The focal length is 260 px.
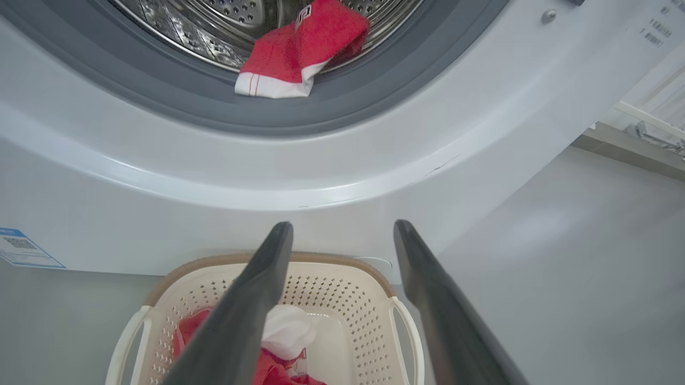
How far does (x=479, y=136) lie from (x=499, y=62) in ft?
0.202

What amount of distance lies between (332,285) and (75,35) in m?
0.384

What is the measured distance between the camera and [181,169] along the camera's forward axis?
0.794ft

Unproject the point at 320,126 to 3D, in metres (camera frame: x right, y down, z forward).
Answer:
(-0.020, -0.050, 0.219)

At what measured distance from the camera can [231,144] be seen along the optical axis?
22.7 cm

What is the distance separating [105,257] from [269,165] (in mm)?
284

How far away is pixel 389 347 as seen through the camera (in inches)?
13.15

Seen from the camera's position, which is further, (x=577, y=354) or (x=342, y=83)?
(x=577, y=354)

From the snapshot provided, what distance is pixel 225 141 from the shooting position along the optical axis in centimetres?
22.5

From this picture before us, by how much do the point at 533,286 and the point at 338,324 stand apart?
50.4 cm

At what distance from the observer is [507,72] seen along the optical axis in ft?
0.631

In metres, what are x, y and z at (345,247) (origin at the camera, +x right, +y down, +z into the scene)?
(0.002, 0.083, 0.356)

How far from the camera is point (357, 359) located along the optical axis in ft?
1.291

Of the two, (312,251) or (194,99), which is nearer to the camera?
(194,99)

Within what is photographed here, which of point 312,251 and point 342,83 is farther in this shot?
point 312,251

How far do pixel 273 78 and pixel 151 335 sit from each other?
0.286m

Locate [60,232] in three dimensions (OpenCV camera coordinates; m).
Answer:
(-0.321, 0.051, 0.276)

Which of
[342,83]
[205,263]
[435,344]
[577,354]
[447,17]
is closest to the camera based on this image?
[435,344]

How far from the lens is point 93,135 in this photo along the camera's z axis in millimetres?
202

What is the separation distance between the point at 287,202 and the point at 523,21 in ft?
0.804

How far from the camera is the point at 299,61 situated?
0.760 ft

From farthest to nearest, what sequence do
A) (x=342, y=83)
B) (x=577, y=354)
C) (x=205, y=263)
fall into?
(x=577, y=354) → (x=205, y=263) → (x=342, y=83)

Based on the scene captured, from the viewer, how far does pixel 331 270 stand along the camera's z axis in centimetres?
36.9
